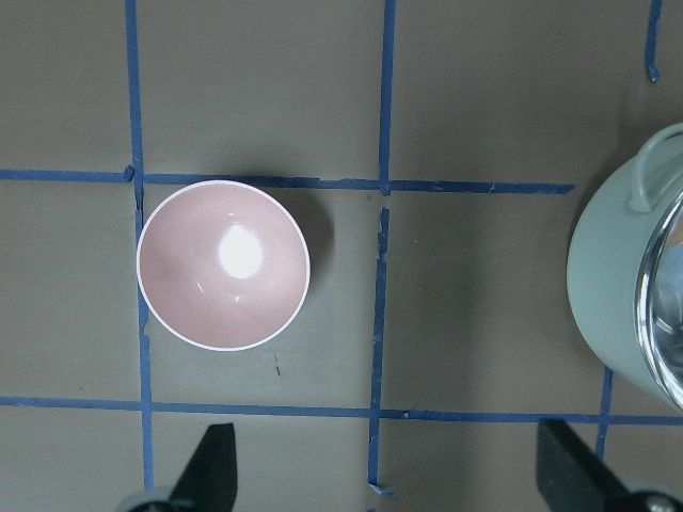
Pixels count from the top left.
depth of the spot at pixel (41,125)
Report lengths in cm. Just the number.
47.1
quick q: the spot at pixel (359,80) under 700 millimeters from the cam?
yes
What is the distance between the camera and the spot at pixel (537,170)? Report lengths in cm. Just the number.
47.4
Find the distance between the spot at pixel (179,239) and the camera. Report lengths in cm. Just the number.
46.2
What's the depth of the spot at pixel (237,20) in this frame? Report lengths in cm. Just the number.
45.5
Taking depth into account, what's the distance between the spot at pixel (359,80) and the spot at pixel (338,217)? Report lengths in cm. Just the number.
13.0
